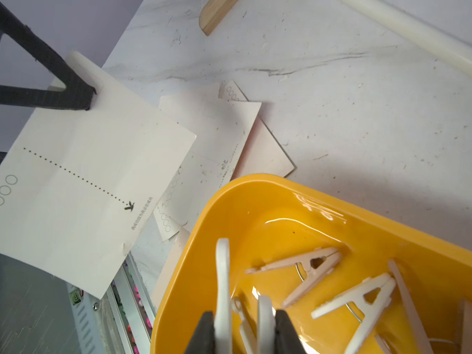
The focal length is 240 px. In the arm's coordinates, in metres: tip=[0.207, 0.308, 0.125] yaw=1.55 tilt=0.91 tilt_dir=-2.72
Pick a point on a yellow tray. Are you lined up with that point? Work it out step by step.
Yellow tray: pixel (278, 219)
Going straight down, the gripper lands at: (243, 323)
Error right in the picture ≈ -0.021 m, after correcting for the viewing angle (in raw pixels, the point is right of the landing spot)
Error up in the picture ≈ 0.062 m
Picture right, in the arm's axes = (cos(yaw), sin(yaw)) = (cos(1.55), sin(1.55)) = (0.021, 1.000)
Picture up, in the arm's axes = (-sin(yaw), cos(yaw)) = (-1.000, 0.021)
Move = error right * picture right + error up * picture up = -0.021 * (0.021, 1.000) + 0.062 * (-1.000, 0.021) = (-0.062, -0.020) m
New position = tip + move = (0.207, 0.308) + (-0.062, -0.020) = (0.145, 0.288) m
Length of the move = sqrt((-0.062)^2 + (-0.020)^2) = 0.065 m
Lined up (within 0.02 m)? 0.065 >= 0.02, so no
